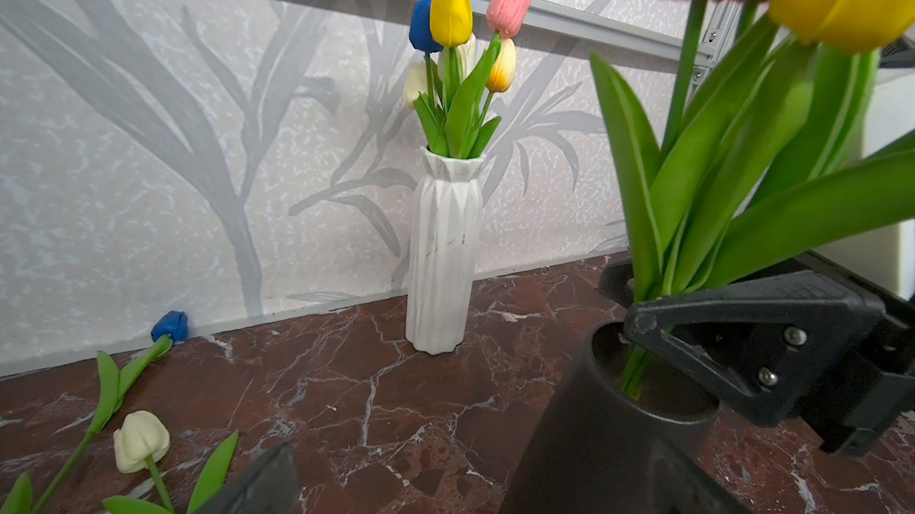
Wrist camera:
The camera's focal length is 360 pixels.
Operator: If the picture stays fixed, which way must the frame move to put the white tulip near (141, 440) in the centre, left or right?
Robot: left
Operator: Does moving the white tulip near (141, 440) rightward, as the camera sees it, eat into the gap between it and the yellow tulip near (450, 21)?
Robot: yes
